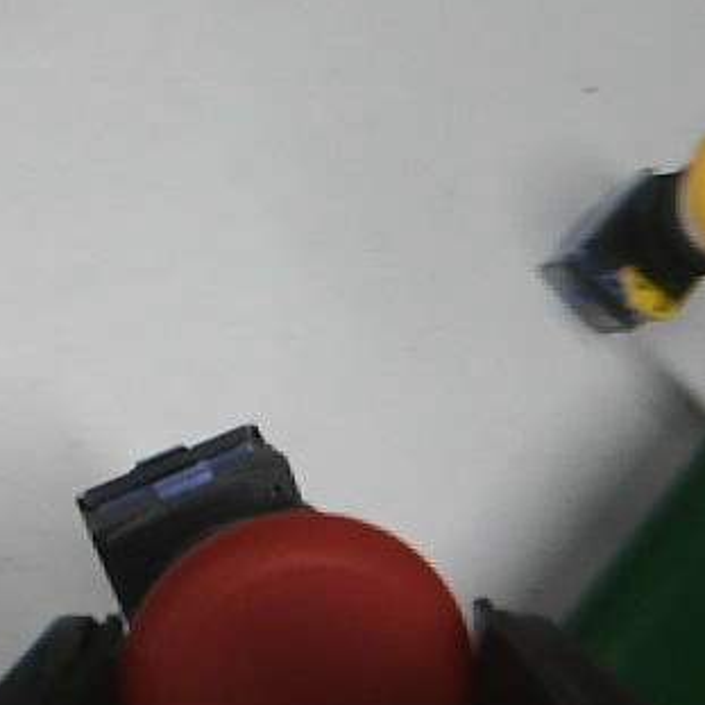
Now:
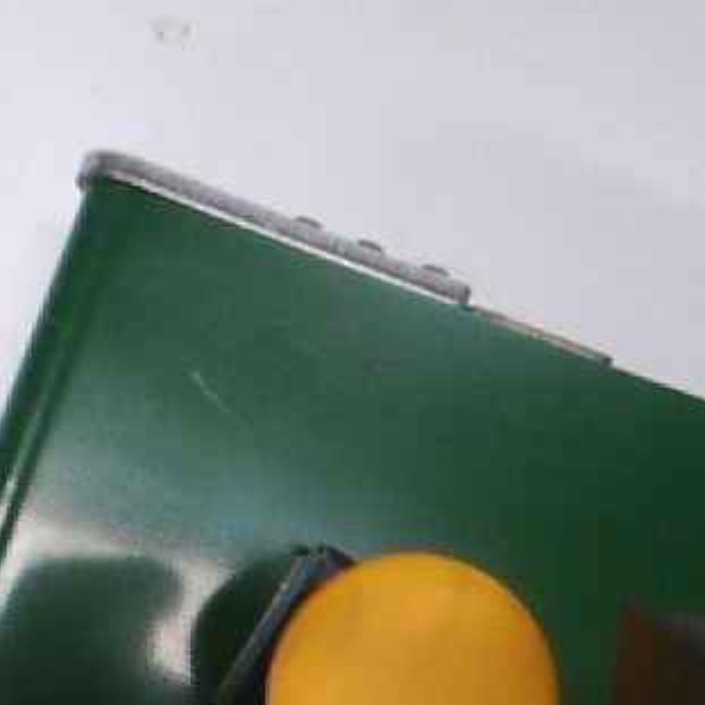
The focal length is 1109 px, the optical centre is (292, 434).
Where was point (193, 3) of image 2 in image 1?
out of view
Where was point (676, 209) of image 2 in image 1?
out of view
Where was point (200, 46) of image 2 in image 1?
out of view
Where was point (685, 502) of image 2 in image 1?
out of view
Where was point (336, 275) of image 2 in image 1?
out of view
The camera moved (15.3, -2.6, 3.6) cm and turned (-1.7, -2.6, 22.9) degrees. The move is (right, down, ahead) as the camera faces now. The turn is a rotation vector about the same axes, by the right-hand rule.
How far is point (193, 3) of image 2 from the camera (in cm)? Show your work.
Match in image 1: out of view, so can't triangulate
Estimated depth ≈ 29.6 cm
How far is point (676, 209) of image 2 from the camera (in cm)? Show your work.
Match in image 1: out of view, so can't triangulate
Estimated depth ≈ 31.2 cm
